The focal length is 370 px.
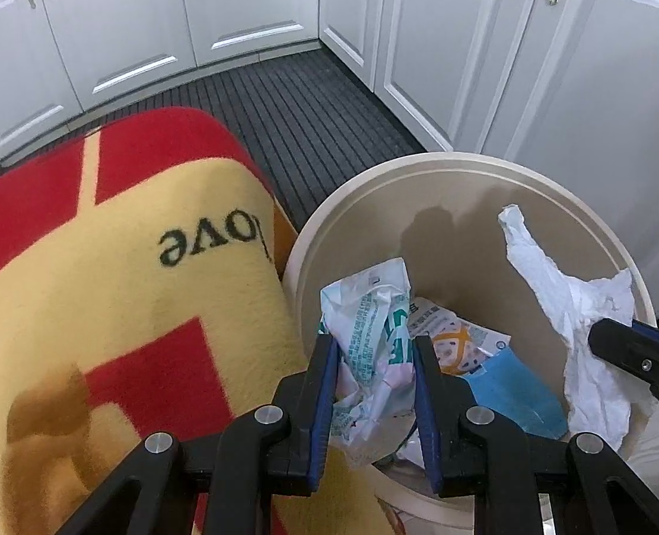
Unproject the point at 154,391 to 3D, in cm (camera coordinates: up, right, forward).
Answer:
(-4.4, -6.4, 11.5)

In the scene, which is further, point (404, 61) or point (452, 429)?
point (404, 61)

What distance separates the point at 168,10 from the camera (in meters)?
0.894

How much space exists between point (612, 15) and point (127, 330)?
0.563m

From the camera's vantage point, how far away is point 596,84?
0.348 m

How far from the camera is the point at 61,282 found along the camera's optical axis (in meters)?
0.137

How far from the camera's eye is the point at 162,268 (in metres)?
0.141

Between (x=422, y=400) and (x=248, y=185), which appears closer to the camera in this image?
(x=422, y=400)

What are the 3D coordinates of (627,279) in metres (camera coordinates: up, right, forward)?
(-0.008, 0.156, 0.145)

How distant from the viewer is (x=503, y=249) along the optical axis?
31.8 centimetres

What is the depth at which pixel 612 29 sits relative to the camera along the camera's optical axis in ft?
0.918

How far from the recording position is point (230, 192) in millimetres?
166

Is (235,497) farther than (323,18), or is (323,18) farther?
(323,18)

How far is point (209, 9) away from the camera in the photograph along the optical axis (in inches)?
37.61

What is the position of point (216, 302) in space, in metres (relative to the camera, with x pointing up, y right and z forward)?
(-0.013, -0.043, 0.134)

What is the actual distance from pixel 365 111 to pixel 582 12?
0.754 meters

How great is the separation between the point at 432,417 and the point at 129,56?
1.375 meters

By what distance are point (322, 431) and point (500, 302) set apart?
0.350 meters

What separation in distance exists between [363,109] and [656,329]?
1.031 meters

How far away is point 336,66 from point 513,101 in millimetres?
836

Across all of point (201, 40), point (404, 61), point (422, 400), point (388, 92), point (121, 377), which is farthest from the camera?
point (201, 40)

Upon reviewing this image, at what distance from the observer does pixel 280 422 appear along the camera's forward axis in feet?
0.247

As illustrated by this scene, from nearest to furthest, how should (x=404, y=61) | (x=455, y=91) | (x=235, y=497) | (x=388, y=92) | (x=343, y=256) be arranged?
1. (x=235, y=497)
2. (x=343, y=256)
3. (x=455, y=91)
4. (x=404, y=61)
5. (x=388, y=92)
